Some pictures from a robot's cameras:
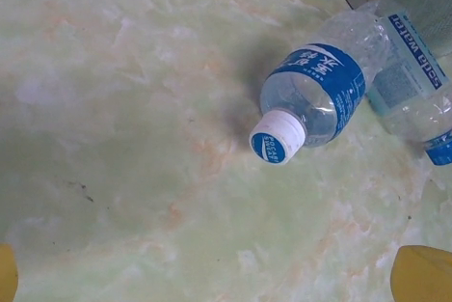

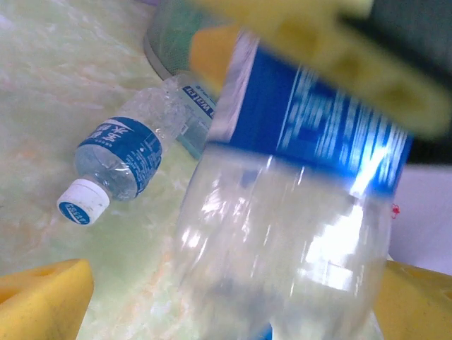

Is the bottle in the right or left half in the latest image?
Left
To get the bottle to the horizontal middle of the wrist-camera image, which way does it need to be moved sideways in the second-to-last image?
Left
